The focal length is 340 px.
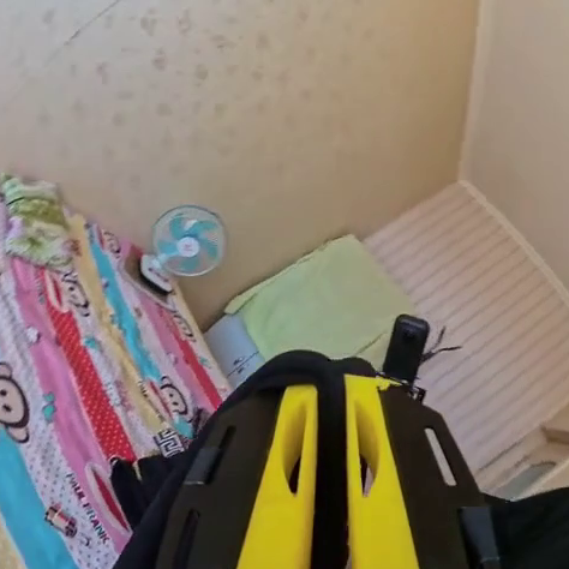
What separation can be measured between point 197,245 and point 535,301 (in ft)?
8.361

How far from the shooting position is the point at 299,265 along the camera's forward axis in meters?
2.691

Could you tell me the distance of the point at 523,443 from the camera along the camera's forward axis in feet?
6.389

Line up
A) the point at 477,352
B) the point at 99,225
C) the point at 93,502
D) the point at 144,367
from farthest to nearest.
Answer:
1. the point at 477,352
2. the point at 99,225
3. the point at 144,367
4. the point at 93,502

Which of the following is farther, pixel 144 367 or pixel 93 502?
pixel 144 367

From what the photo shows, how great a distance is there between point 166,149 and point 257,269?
4.081ft

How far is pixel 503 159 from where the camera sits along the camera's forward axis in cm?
221.9

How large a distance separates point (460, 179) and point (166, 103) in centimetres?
257.2

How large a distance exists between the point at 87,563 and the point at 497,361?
8.941 ft

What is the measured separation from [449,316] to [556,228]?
1.110 meters

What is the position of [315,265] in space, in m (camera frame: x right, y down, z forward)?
(0.234, -0.149, 2.663)

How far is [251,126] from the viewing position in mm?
1682

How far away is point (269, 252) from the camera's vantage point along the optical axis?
8.280 ft

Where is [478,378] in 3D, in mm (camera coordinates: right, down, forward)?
(1479, 657, 2214)

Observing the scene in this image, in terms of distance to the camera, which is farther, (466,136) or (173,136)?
(466,136)

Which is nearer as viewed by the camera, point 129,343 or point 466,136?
point 129,343

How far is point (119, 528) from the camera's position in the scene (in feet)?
1.919

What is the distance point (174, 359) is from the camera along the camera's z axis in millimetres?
1382

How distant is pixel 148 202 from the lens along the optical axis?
169.7cm

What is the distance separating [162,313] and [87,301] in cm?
46.6

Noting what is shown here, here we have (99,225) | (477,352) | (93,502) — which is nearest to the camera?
(93,502)

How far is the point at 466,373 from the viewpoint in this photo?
88.69 inches

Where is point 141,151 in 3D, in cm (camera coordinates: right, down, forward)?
(-65.2, -62.7, 147.3)
